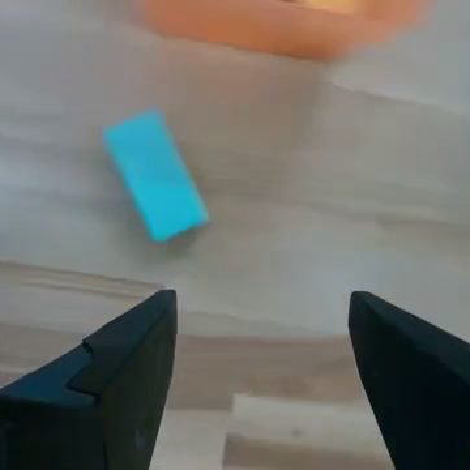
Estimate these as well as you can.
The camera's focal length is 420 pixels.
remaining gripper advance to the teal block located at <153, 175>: 10.6 centimeters
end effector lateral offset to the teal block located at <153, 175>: left: 4.8 centimeters
